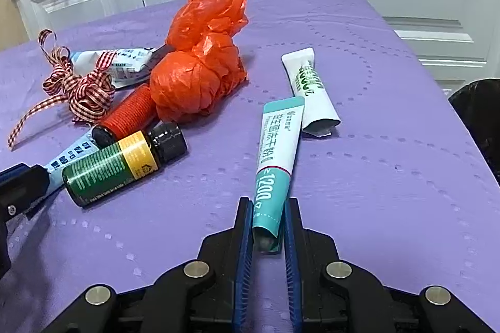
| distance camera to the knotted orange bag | 17.4 cm |
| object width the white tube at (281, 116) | 1.4 cm |
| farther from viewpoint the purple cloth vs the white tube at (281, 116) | The white tube |
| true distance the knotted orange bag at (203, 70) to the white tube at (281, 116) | 5.1 cm |
